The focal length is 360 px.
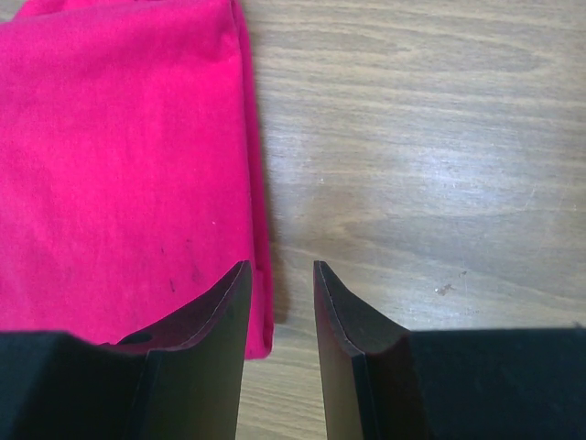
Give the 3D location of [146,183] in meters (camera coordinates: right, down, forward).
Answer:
(-0.078, -0.020, 0.188)

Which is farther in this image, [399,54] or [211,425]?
[399,54]

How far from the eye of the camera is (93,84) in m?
0.183

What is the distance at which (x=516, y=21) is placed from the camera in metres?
0.174

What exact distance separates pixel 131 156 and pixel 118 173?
0.038 ft

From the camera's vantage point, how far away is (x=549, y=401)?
30 mm

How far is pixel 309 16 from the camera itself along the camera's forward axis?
187mm

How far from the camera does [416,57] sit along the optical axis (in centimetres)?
18.3

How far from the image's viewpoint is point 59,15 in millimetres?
175

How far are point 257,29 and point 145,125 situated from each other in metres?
0.079

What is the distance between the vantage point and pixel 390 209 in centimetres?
19.7

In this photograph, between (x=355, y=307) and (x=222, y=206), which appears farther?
(x=222, y=206)

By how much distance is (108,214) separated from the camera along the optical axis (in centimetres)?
19.1

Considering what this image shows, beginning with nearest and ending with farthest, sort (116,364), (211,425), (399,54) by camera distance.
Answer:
(116,364) < (211,425) < (399,54)

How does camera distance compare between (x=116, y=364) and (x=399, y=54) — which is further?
(x=399, y=54)

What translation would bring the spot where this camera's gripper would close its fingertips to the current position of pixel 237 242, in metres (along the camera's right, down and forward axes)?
(-0.025, -0.009, 0.042)

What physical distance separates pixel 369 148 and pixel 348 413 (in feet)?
0.500

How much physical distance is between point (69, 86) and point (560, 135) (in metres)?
0.252

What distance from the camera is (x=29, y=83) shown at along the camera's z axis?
0.183m

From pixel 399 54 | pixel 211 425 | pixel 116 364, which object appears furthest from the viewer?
pixel 399 54

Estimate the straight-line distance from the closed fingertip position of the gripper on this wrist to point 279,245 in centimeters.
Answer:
6.1

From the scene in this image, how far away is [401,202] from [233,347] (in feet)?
0.416

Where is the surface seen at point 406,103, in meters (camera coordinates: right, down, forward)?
(0.058, -0.062, 0.187)

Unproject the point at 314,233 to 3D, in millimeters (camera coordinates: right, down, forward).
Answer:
(11, 6, 205)

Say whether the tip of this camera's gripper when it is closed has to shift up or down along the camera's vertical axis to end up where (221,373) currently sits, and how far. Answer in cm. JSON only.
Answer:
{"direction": "down", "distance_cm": 1.8}

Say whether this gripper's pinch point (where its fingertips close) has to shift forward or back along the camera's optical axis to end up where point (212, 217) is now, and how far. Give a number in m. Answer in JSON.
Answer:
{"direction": "forward", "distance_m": 0.040}

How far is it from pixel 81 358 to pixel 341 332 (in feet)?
0.168
